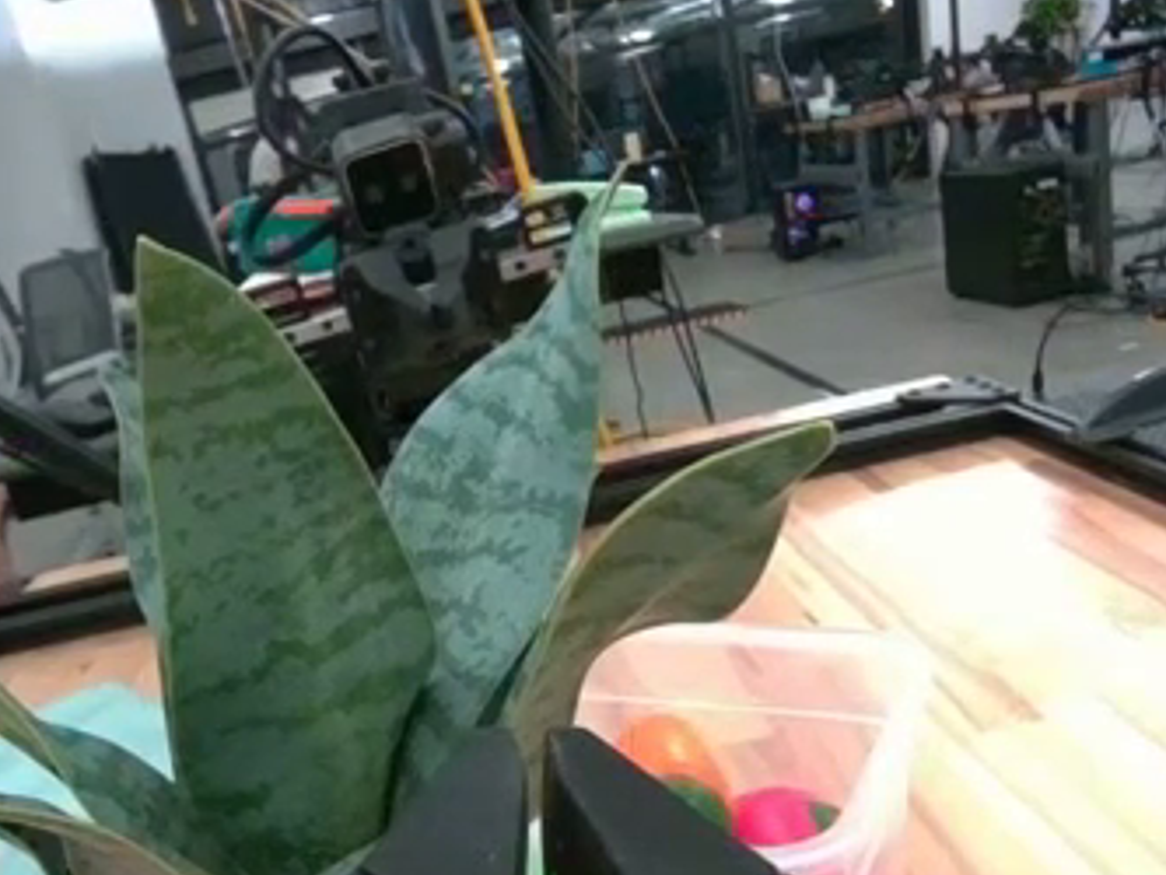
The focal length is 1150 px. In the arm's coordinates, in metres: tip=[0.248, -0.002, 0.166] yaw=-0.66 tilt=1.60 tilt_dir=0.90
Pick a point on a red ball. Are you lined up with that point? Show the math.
Red ball: at (768, 810)
Going straight down, the gripper lands: below the picture
Gap right in the picture ≈ 0.062 m
Gap up in the picture ≈ 0.207 m
Picture right, in the arm's axes = (cos(yaw), sin(yaw)) = (cos(-0.66), sin(-0.66)) = (0.790, -0.613)
Picture up, in the arm's axes = (-sin(yaw), cos(yaw)) = (0.613, 0.790)
Move = gap right · picture right + gap up · picture up = 0.062 · (0.790, -0.613) + 0.207 · (0.613, 0.790) = (0.176, 0.126) m
Goal = tip + move = (0.248, -0.002) + (0.176, 0.126) = (0.424, 0.124) m
Distance to move = √(0.176² + 0.126²) = 0.216 m
Lined up (within 0.02 m)? 0.216 ≥ 0.02, so no
